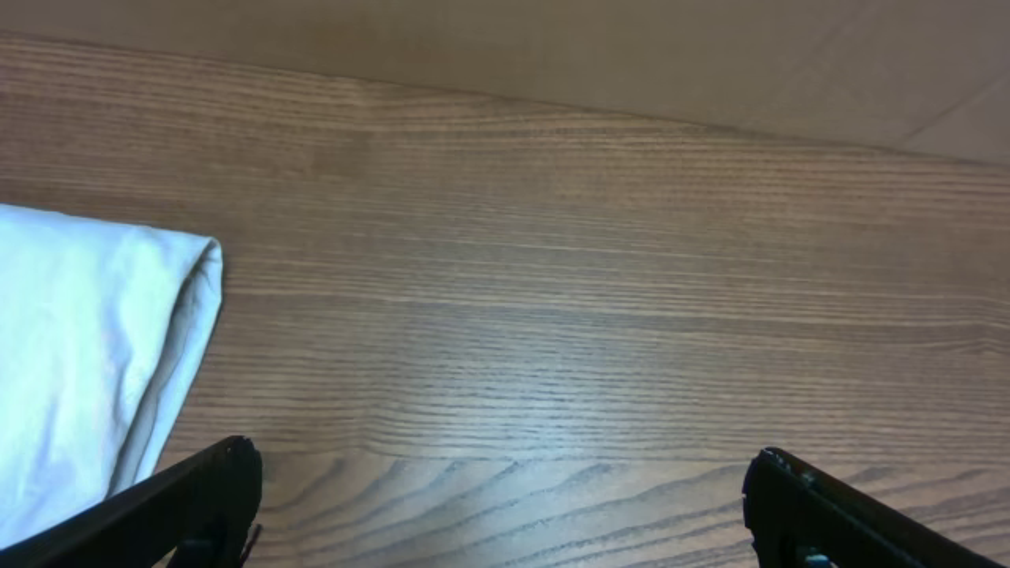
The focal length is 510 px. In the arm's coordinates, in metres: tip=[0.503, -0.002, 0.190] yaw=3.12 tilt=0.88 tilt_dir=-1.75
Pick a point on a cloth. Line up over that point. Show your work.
Cloth: pixel (111, 286)
Where the gripper would land: (436, 493)
Error right in the image ~ -0.157 m
Error up in the image ~ 0.084 m
Image right, in the arm's axes = (cos(yaw), sin(yaw)) = (cos(3.12), sin(3.12)) = (-1.000, 0.022)
Image up, in the arm's axes = (-sin(yaw), cos(yaw)) = (-0.022, -1.000)
Move = error right * image right + error up * image up = -0.157 * (-1.000, 0.022) + 0.084 * (-0.022, -1.000) = (0.155, -0.087) m
Goal = tip + move = (0.503, -0.002) + (0.155, -0.087) = (0.658, -0.089) m
Distance to move = sqrt(0.155**2 + (-0.087)**2) = 0.178 m
Lined up already (within 0.02 m)? 0.178 >= 0.02, so no
